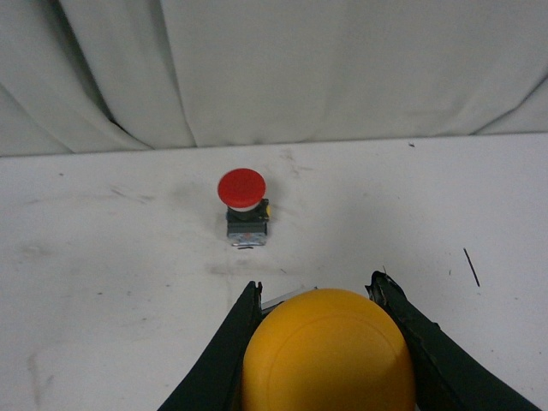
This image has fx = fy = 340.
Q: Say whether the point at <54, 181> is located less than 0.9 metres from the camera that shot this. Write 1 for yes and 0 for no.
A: 1
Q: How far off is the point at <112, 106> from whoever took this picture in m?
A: 0.316
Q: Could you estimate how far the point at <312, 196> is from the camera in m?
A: 0.357
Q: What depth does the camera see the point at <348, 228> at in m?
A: 0.336
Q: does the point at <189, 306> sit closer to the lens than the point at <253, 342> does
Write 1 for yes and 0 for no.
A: 0
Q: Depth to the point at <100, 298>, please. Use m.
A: 0.299
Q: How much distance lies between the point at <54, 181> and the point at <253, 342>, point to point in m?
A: 0.387
